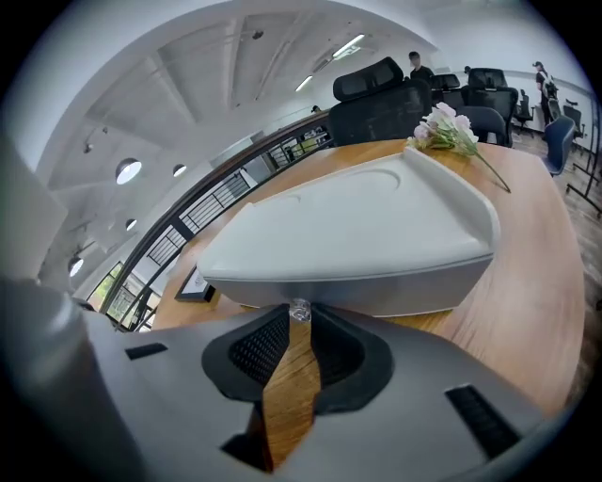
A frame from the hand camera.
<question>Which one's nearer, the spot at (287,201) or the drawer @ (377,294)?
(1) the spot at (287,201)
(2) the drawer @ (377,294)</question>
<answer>2</answer>
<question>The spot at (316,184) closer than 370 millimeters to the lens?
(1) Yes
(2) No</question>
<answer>1</answer>
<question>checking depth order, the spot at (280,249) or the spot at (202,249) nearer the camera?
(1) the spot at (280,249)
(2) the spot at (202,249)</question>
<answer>1</answer>
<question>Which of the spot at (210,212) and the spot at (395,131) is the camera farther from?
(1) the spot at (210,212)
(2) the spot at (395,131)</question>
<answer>1</answer>
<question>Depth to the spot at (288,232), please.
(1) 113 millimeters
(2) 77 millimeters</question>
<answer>1</answer>
